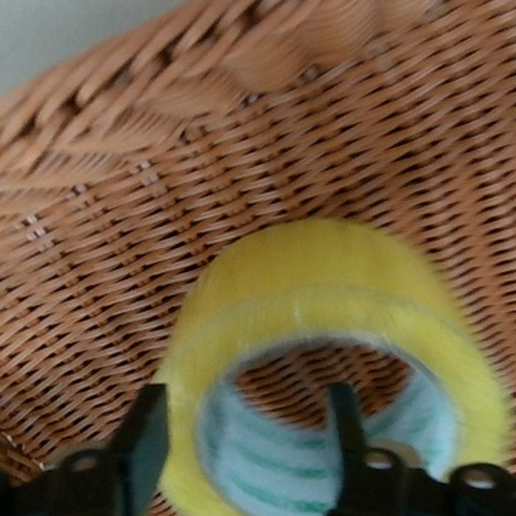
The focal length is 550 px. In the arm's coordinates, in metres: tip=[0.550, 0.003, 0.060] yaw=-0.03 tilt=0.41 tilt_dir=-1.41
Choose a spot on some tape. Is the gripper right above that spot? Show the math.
Tape: at (337, 335)
Spot straight below the gripper: (242, 303)
Error right in the picture ≈ 0.027 m
Error up in the picture ≈ 0.027 m, after correcting for the viewing angle (in raw pixels, the point is below the landing spot)
Picture right, in the arm's axes = (cos(yaw), sin(yaw)) = (cos(-0.03), sin(-0.03)) = (1.000, -0.030)
Picture up, in the arm's axes = (-sin(yaw), cos(yaw)) = (0.030, 1.000)
Move = error right · picture right + error up · picture up = 0.027 · (1.000, -0.030) + 0.027 · (0.030, 1.000) = (0.028, 0.026) m
Goal = tip + move = (0.550, 0.003) + (0.028, 0.026) = (0.578, 0.029) m
Length of the move = √(0.028² + 0.026²) = 0.038 m
Lined up (within 0.02 m)? 0.038 ≥ 0.02, so no
